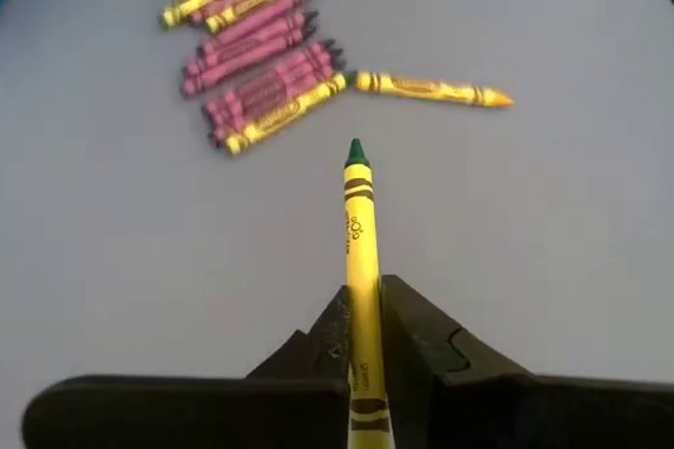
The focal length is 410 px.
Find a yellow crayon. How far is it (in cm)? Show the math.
Position in the image: (424, 89)
Edges: (357, 80), (511, 100)
Size in pixels = √((511 − 357)² + (100 − 80)²) = 155 px
Real size ≈ 9.0 cm
Depth = focal length × real size / size in pixels = 410 × 9.0 / 155 = 23.8 cm
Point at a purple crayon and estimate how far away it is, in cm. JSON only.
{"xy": [290, 60], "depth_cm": 22.9}
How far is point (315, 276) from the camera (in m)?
0.192
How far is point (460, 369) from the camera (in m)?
0.060
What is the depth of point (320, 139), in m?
0.219
